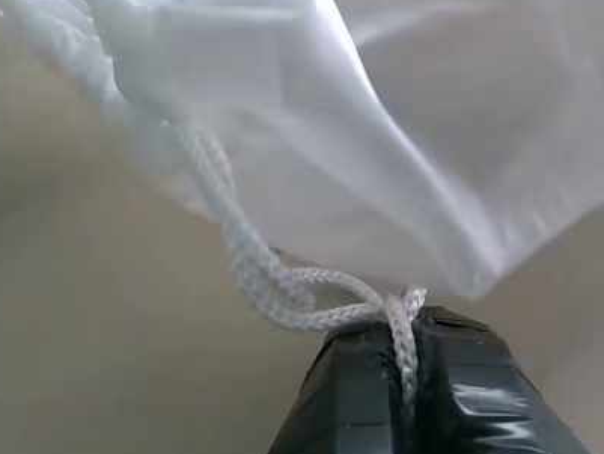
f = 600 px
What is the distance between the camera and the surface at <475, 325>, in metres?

~0.077 metres.

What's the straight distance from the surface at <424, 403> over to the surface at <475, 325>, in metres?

~0.014 metres.

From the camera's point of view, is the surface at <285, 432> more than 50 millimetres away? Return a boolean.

True

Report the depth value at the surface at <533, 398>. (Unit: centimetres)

~6.5 centimetres.

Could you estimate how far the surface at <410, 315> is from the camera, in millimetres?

~80 millimetres.

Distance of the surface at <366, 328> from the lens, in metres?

~0.080 metres.

